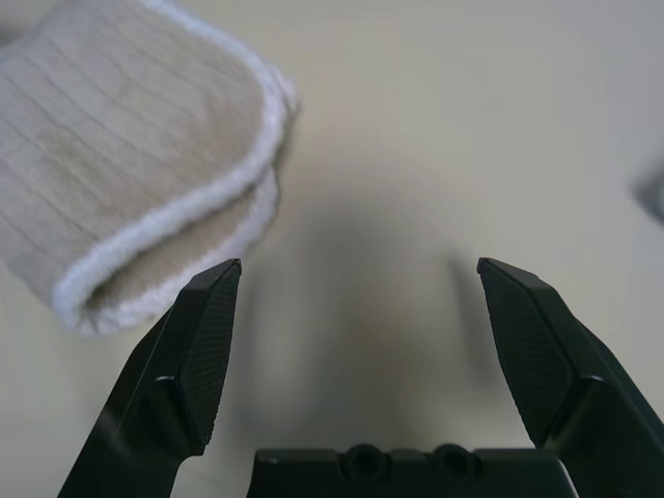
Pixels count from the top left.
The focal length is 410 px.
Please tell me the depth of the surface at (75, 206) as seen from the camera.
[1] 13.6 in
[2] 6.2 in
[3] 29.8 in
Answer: [2]
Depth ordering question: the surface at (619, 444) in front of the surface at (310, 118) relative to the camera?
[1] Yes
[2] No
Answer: [1]
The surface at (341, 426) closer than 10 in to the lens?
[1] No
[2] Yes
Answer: [2]
